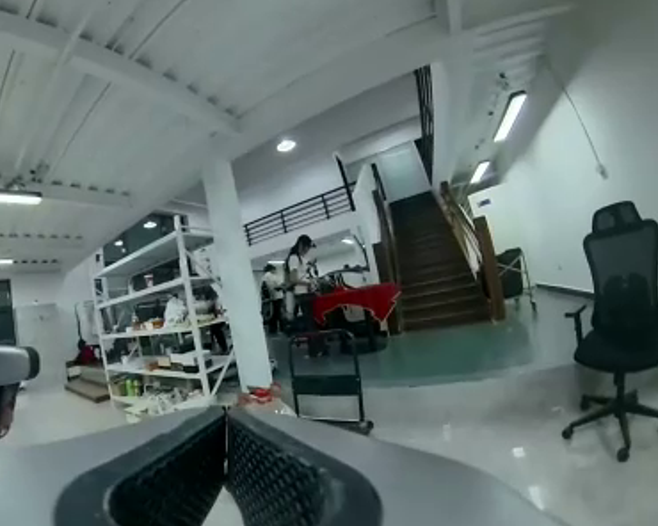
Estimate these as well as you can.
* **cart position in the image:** 328,390
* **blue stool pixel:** not visible
